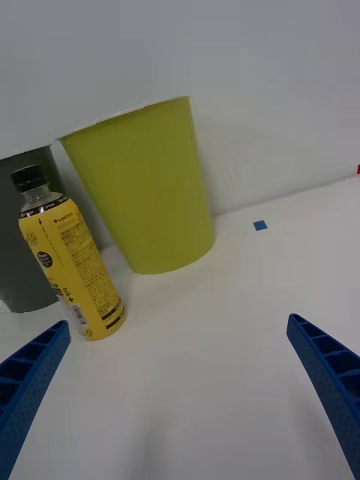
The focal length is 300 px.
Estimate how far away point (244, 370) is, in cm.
25.0
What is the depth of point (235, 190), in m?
0.58
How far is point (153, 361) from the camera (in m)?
0.29
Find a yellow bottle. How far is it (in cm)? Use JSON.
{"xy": [55, 230], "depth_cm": 29.5}
